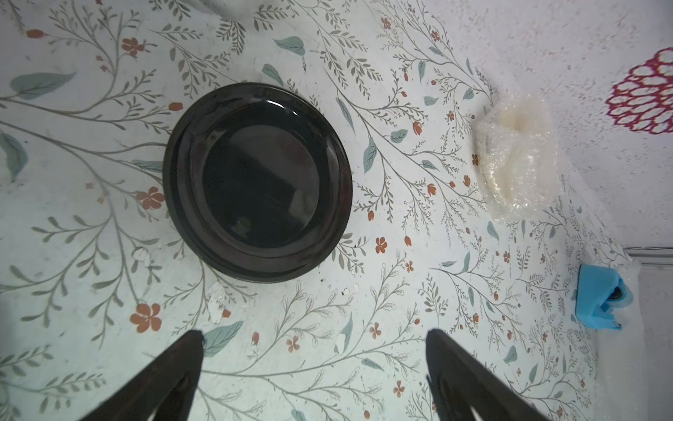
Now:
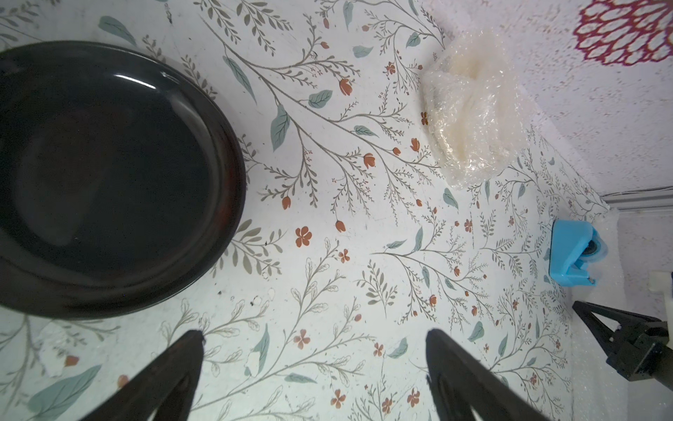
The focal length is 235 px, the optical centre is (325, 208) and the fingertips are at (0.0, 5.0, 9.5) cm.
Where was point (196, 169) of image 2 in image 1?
[317, 181]
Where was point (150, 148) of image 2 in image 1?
[292, 162]
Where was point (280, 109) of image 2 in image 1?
[371, 141]
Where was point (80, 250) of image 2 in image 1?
[242, 229]
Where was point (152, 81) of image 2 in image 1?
[298, 114]
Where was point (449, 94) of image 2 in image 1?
[501, 143]
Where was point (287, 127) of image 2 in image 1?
[374, 156]
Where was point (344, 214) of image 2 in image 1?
[411, 231]
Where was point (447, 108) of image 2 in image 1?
[498, 154]
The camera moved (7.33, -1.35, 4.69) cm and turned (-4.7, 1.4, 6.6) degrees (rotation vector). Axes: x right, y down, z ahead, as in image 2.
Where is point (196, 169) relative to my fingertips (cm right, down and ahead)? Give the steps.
In image 1: (317, 181)
Lens distortion: small
With the camera's turn undone = (317, 181) rotated by (4.7, -1.4, -6.6) degrees = (307, 163)
Disparity in x = 307 - 196 = 111 px
Pixels from centre = 307 - 325 = -18 px
Depth = (focal length * move right - pixels from centre * move ahead) / disparity = (235 * 7.33 - (-18) * 4.69) / 111 = (1722.55 - (-84.42)) / 111 = 1806.97 / 111 = 16.3 cm
Right of the camera ~ -9.0 cm
Down from the camera ~ -2.5 cm
Offset = (right, down, depth) - fingertips = (-9.0, -2.5, 16.3) - (0.0, 5.0, 9.5) = (-9.0, -7.5, 6.8) cm
If I closed now, would that point be between the fingertips? no
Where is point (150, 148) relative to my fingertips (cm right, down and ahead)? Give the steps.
In image 1: (292, 162)
Lens distortion: small
With the camera's turn undone = (292, 162) rotated by (4.7, -1.4, -6.6) degrees = (279, 146)
Disparity in x = 279 - 150 = 129 px
Pixels from centre = 279 - 325 = -46 px
Depth = (focal length * move right - pixels from centre * move ahead) / disparity = (235 * 7.33 - (-46) * 4.69) / 129 = (1722.55 - (-215.74)) / 129 = 1938.29 / 129 = 15.0 cm
Right of the camera ~ -11.2 cm
Down from the camera ~ -3.6 cm
Offset = (right, down, depth) - fingertips = (-11.2, -3.6, 15.0) - (0.0, 5.0, 9.5) = (-11.2, -8.6, 5.5) cm
If I closed now, would that point be between the fingertips? no
